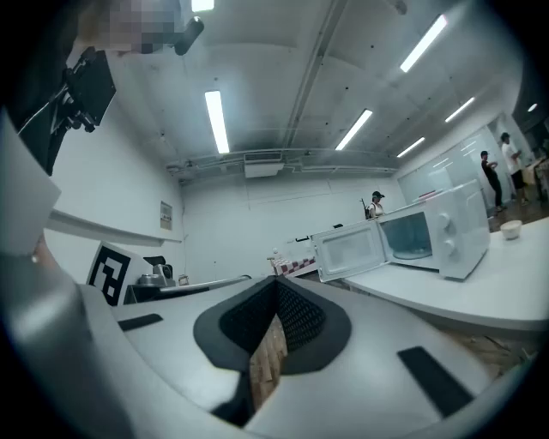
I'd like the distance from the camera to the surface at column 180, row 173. It's roughly 2.76 meters from the lens.
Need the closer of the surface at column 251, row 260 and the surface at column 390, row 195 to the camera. The surface at column 251, row 260 is nearer.
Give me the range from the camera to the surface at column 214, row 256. Roughly 2.88 meters.
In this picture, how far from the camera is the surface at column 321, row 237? Maybe 0.62 meters.
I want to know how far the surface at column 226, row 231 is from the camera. It's about 3.07 meters away.
